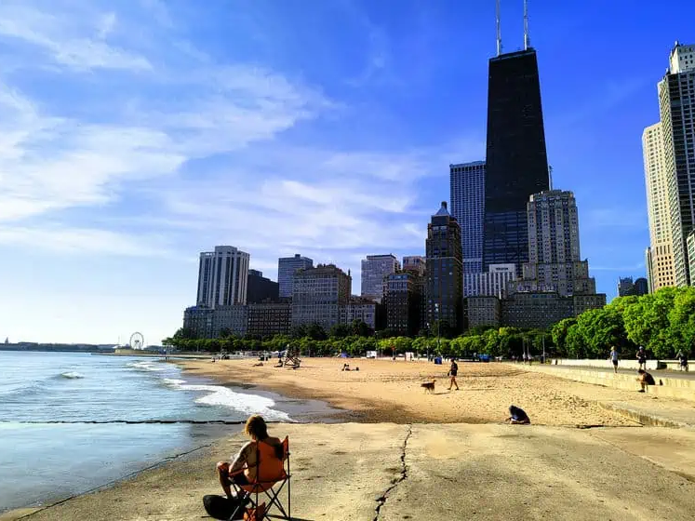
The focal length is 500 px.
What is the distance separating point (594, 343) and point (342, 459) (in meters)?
76.9

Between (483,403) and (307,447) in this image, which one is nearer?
(307,447)

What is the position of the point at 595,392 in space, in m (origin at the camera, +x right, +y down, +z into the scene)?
(13.79, 7.34, 28.18)

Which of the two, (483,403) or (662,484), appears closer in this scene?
(662,484)

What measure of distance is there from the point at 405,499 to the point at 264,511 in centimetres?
212

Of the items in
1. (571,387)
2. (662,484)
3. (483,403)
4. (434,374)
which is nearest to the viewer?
(662,484)

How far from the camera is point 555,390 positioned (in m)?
30.6

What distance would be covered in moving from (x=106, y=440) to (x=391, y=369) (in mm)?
55900

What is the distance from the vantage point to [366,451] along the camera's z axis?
1088 cm

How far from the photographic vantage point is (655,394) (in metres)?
24.3

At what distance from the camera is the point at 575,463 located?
9.38 m

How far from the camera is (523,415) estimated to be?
51.9ft

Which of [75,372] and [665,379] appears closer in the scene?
[665,379]

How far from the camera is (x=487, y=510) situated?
6818 millimetres

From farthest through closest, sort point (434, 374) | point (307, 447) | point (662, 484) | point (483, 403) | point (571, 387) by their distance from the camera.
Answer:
point (434, 374)
point (571, 387)
point (483, 403)
point (307, 447)
point (662, 484)

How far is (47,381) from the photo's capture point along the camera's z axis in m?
46.1

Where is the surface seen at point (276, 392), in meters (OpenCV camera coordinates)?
(-4.88, 9.10, 34.69)

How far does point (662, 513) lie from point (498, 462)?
3.15 meters

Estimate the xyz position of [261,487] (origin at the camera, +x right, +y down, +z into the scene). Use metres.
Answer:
(-1.08, 2.87, 6.34)

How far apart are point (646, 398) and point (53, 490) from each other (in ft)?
75.2

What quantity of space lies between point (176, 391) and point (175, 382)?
10335mm

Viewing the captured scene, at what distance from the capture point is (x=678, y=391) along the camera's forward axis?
22252 mm

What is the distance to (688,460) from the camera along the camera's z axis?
9528 mm
